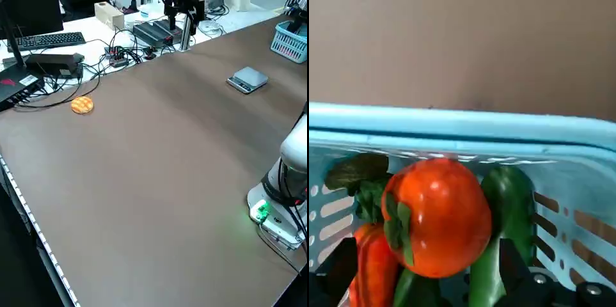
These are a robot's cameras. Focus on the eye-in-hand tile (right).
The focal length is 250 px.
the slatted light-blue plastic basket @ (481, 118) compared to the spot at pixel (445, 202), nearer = the slatted light-blue plastic basket @ (481, 118)
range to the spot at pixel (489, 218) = 17.7 cm
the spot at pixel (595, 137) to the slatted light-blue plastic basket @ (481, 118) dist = 3.7 cm
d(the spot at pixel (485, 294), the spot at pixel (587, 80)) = 20.3 cm
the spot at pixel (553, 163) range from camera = 12.8 cm
